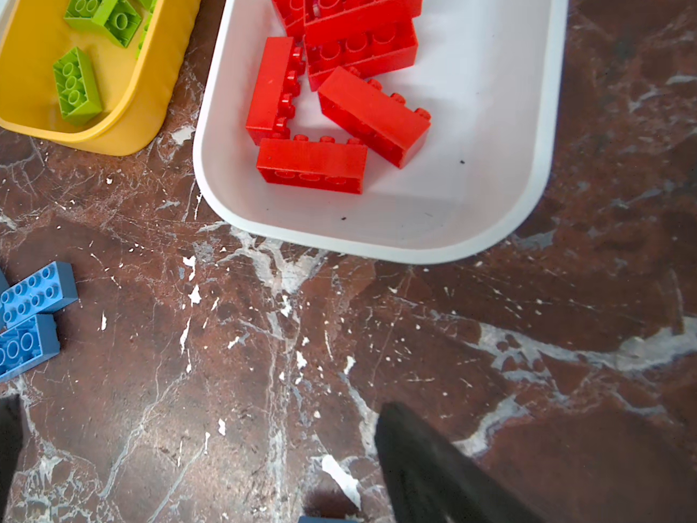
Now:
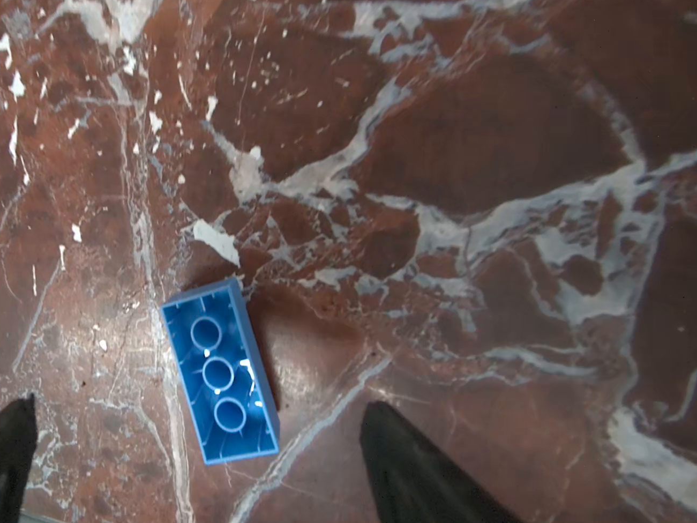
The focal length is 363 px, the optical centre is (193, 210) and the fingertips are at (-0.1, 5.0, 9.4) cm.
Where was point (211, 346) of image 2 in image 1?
out of view
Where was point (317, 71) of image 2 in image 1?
[444, 366]
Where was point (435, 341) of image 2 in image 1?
out of view
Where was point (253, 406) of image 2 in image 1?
out of view
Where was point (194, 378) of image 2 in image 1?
out of view
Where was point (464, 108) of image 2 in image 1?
[580, 443]
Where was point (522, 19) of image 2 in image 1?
[636, 384]
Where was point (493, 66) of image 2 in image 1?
[608, 416]
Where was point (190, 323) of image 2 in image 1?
out of view
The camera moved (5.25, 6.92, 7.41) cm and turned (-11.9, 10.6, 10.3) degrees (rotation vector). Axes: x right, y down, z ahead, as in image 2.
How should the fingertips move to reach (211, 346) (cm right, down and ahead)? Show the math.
Match in image 1: out of view, so can't triangulate
Depth ~ 14.8 cm
Right of the camera ~ 0.7 cm
Down from the camera ~ 5.2 cm
From the fingertips = (right, down, depth) - fingertips = (0.7, 5.2, 14.8) - (-0.1, 5.0, 9.4) = (0.8, 0.2, 5.4) cm
Between the fingers? no
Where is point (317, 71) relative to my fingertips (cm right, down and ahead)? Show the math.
Match in image 1: (444, 366)
Lens distortion: small, but non-square pixels can throw off triangulation
Depth ~ 15.7 cm
Right of the camera ~ 5.4 cm
Down from the camera ~ -5.6 cm
From the fingertips = (right, down, depth) - fingertips = (5.4, -5.6, 15.7) - (-0.1, 5.0, 9.4) = (5.5, -10.6, 6.3) cm
Between the fingers? no
